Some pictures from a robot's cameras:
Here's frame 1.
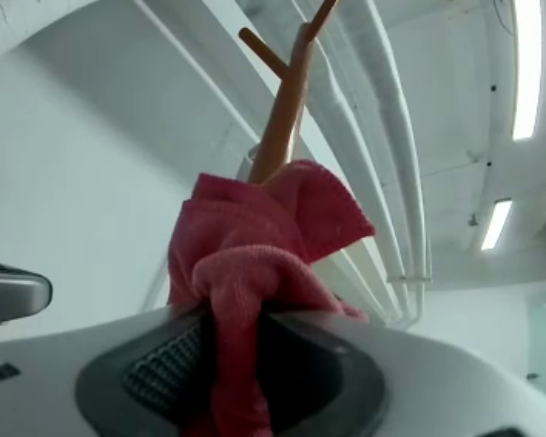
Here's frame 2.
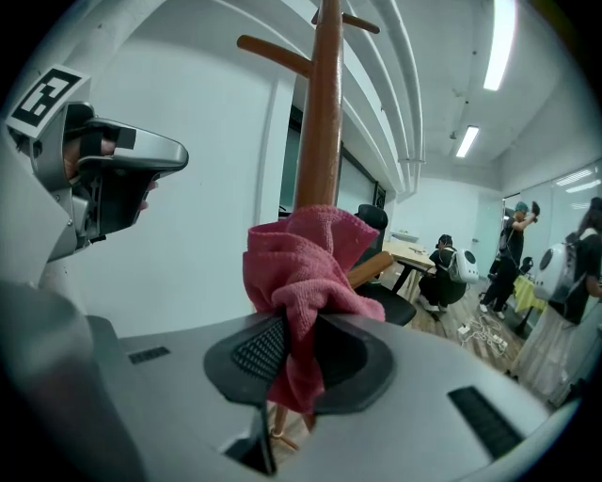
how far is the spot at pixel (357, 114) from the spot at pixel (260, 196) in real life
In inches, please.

About 50.3 in, straight-line.

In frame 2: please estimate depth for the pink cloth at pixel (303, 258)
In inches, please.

Around 4.0 in.

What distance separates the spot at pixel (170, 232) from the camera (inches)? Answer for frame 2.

It's 13.3 in away.

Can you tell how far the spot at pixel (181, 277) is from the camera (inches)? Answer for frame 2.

It's roughly 15.1 in from the lens.

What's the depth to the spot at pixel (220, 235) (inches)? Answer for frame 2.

Maybe 18.3 in.

